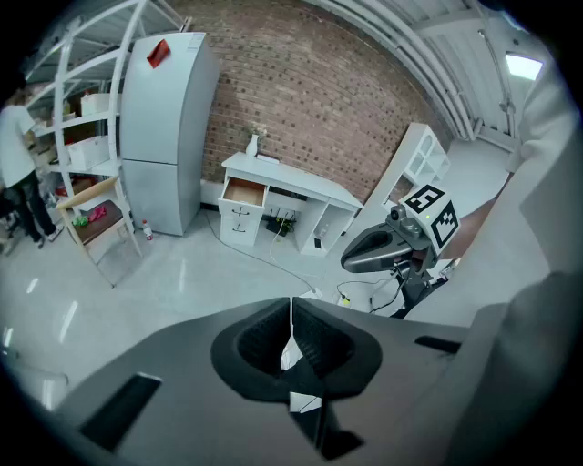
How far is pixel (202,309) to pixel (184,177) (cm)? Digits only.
107.4
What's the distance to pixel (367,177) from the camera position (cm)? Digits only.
190.2
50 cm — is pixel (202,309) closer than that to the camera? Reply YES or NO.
NO
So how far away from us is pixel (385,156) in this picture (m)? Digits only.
1.690
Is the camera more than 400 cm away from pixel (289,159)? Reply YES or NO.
NO
